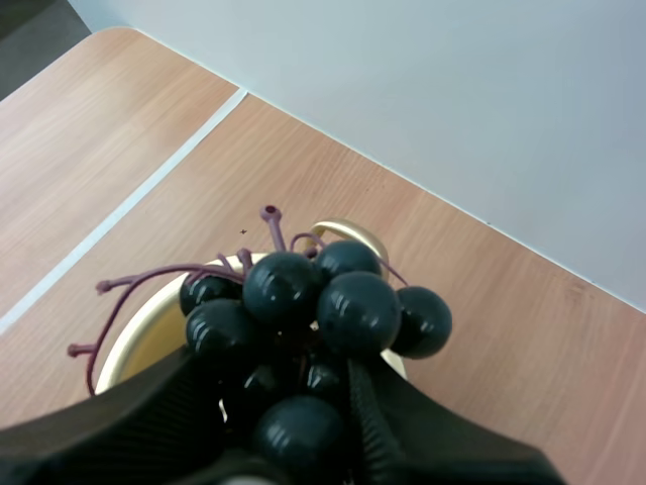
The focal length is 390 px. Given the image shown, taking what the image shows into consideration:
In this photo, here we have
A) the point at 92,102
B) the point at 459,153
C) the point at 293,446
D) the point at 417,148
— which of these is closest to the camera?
the point at 293,446

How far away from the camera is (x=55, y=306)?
0.31m

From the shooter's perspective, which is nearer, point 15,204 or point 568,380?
point 568,380

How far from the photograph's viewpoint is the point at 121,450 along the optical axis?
0.206 feet

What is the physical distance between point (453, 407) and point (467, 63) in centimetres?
20.8

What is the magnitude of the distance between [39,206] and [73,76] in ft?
0.55

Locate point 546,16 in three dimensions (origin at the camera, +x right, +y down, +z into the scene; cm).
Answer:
(9.3, -9.6, 16.2)

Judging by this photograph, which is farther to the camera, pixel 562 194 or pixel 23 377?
pixel 23 377

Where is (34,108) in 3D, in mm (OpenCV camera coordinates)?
(-306, -145, 408)

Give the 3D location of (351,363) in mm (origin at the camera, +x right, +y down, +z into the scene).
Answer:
(7, 29, 97)

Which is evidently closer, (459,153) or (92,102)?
(459,153)

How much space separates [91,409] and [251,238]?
25.4 centimetres

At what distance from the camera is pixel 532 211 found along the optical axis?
0.858 feet

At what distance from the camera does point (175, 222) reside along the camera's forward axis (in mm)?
333

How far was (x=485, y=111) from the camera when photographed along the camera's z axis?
22.2cm

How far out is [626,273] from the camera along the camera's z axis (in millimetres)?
249

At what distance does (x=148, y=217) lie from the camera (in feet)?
1.11

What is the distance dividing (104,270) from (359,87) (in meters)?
0.25

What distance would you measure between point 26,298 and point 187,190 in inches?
6.10

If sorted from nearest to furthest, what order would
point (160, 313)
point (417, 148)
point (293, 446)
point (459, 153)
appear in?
point (293, 446)
point (160, 313)
point (459, 153)
point (417, 148)

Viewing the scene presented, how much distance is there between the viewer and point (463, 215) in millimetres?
310

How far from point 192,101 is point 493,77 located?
0.30 metres

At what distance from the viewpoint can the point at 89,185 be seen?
0.36 meters
